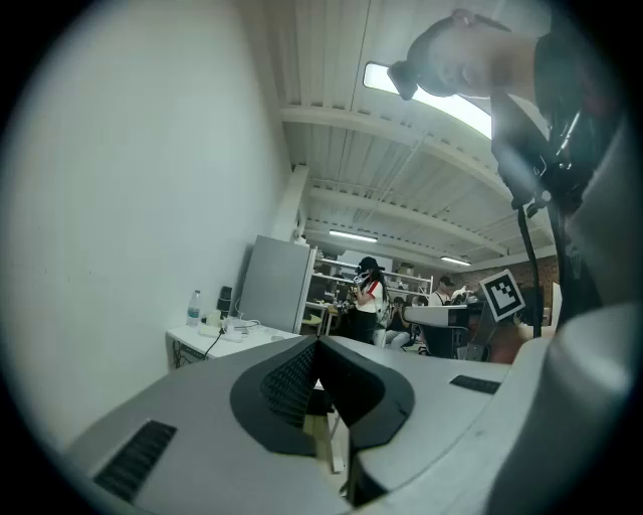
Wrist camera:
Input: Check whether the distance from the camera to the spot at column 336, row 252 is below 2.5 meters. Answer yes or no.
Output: No
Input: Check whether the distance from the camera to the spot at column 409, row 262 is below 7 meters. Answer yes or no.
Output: Yes
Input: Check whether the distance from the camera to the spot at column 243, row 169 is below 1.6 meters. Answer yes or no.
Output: Yes
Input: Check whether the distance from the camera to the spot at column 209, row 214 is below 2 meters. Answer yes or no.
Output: Yes
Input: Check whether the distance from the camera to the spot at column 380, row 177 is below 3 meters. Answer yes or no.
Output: Yes
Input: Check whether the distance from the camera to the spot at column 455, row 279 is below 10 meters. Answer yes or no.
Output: Yes
